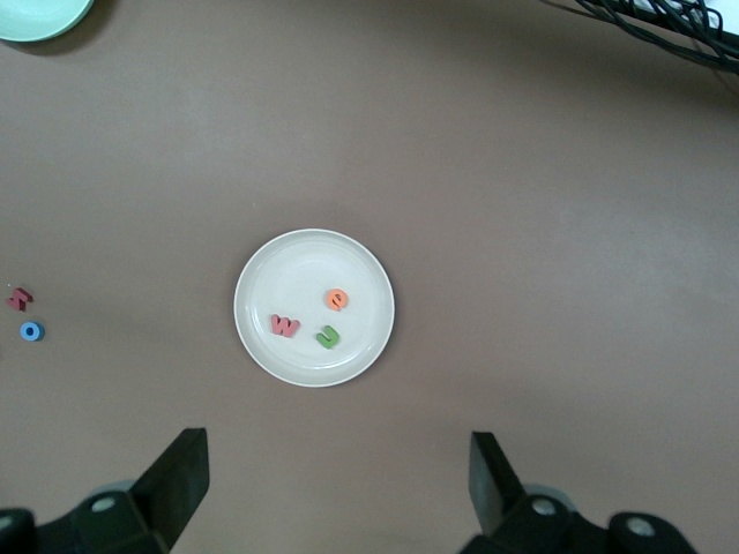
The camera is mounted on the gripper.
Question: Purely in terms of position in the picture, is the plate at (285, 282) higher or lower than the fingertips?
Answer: Higher

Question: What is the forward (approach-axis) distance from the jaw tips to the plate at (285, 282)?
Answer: 411 mm

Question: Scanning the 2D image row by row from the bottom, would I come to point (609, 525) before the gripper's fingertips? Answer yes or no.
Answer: Yes

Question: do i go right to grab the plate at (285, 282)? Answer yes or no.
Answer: No

